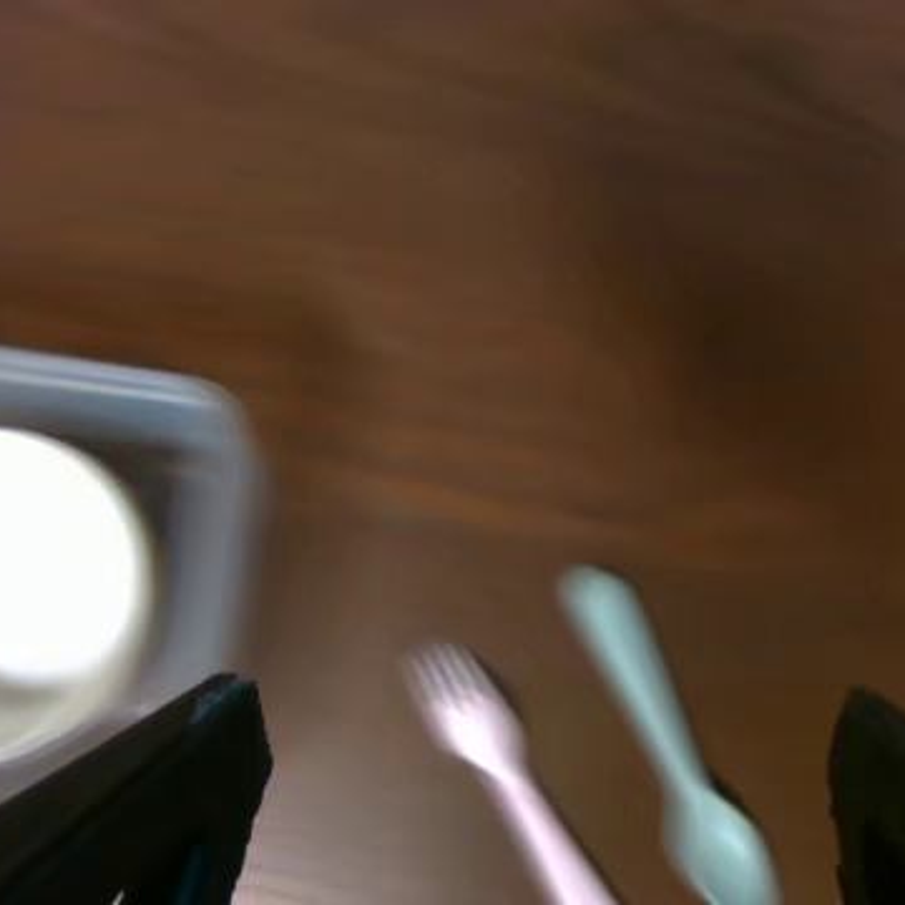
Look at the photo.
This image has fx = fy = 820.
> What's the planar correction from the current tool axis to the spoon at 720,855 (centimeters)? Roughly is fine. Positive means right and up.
(8, -23)
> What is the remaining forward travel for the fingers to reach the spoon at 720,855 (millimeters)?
175
